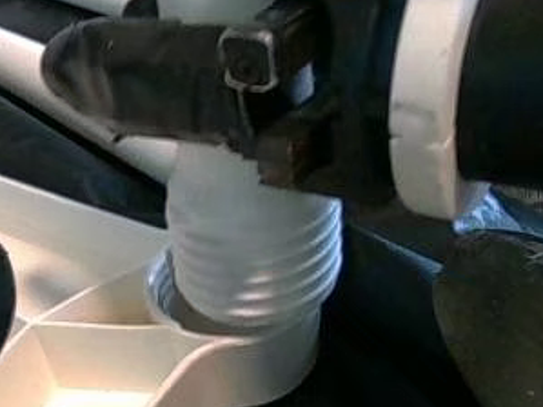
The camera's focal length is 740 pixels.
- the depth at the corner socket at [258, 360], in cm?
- It's about 20.0 centimetres away.
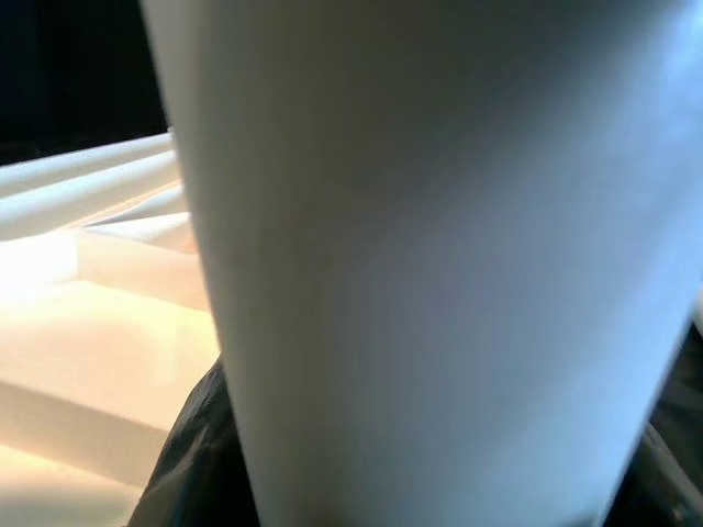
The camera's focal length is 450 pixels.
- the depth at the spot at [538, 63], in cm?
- It's about 4.3 centimetres away.
